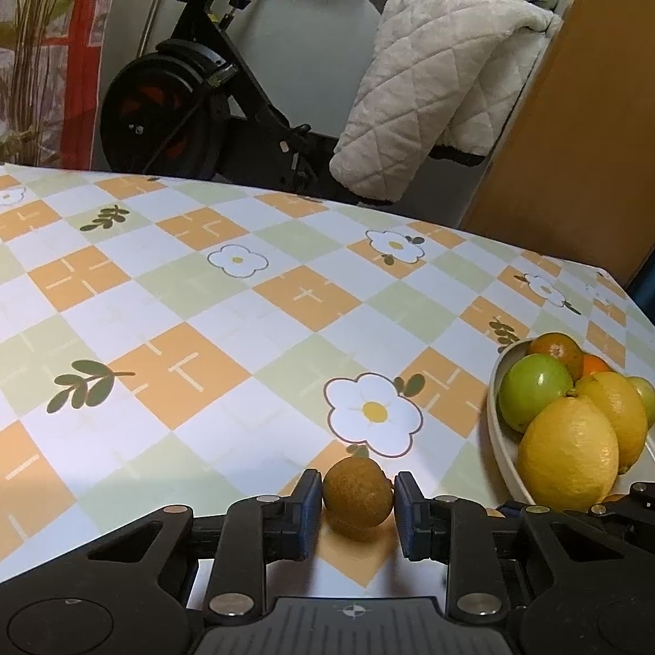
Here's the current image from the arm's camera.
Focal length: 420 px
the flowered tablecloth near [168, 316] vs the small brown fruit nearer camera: The small brown fruit
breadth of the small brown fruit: 2.5 cm
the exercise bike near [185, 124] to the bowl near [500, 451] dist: 112.0 cm
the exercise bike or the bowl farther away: The exercise bike
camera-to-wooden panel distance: 47.3 cm
